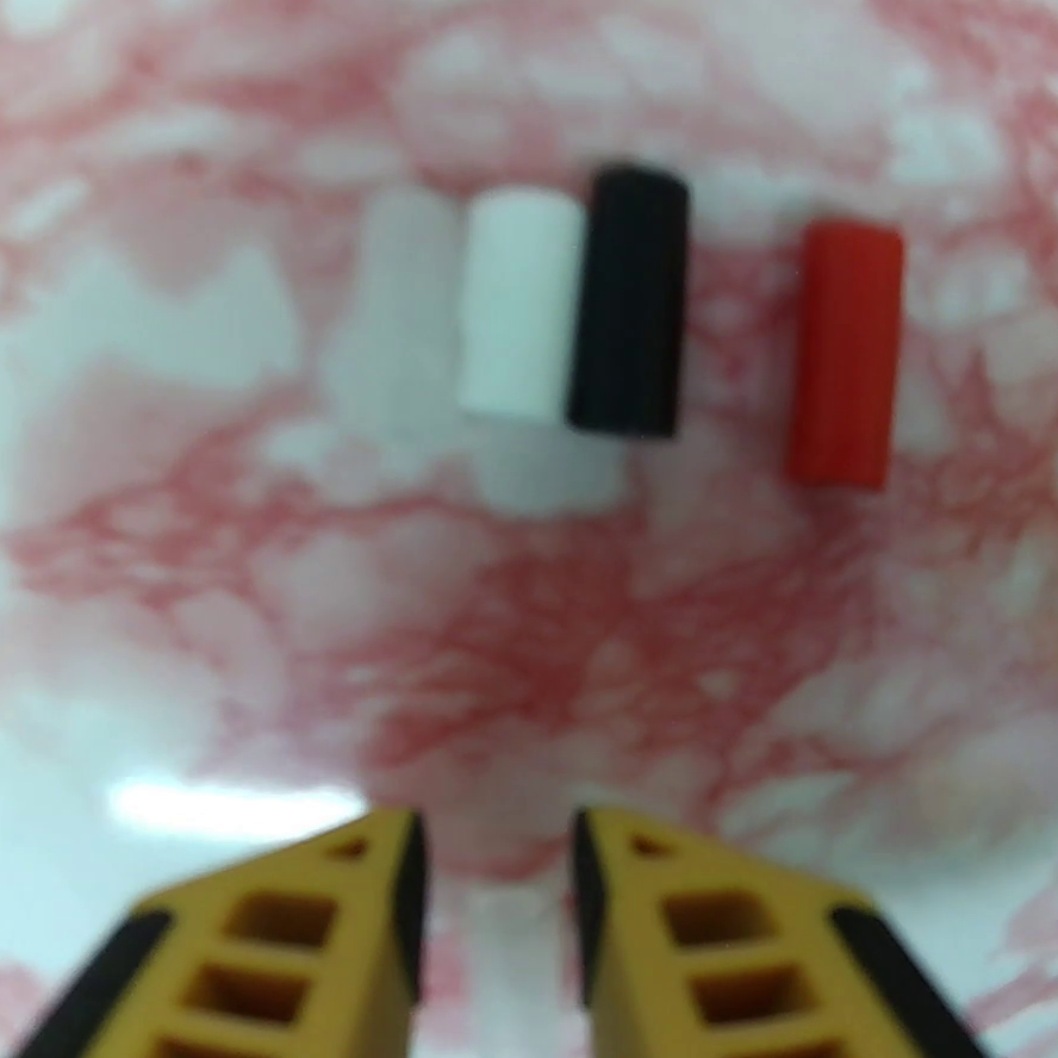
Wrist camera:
With a horizontal ruler's zero at the left edge of the photo, which has the smaller reading, the red cap at (842, 355) or the white cap at (517, 311)?
a: the red cap b: the white cap
=> b
Which way, right or left in the image, would the red cap at (842, 355) be shoved if the white cap at (517, 311) were pushed straight into it?
a: left b: right
=> b
